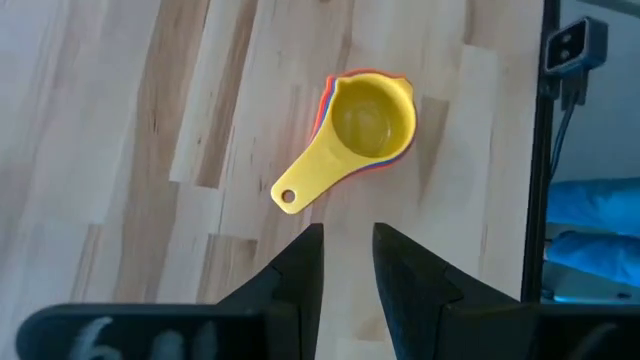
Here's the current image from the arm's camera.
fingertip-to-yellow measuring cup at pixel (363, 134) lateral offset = 2.6 cm right.
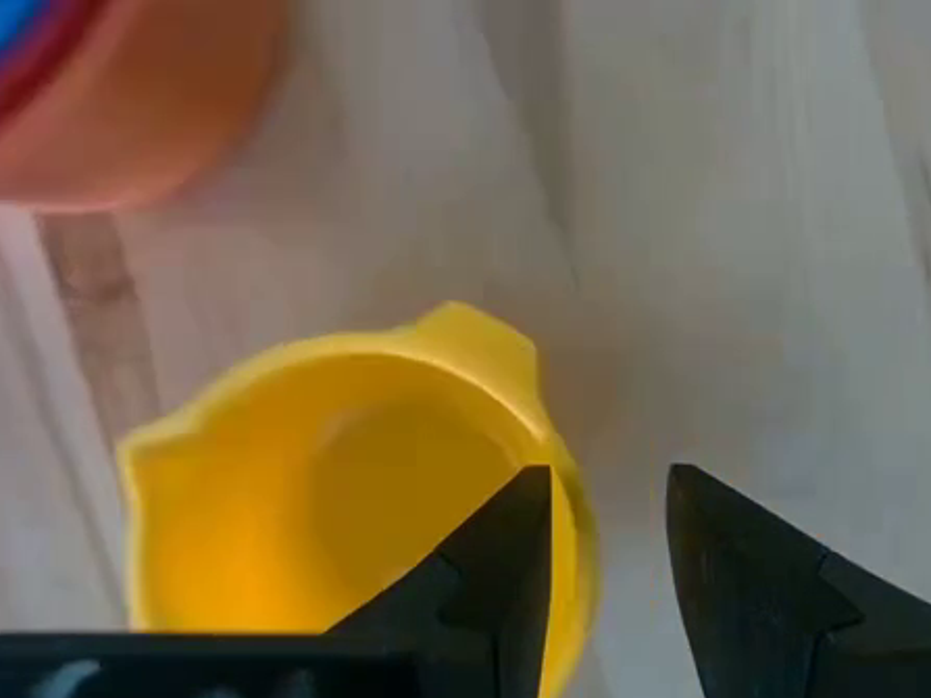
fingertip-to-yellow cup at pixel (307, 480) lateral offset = 6.2 cm left.
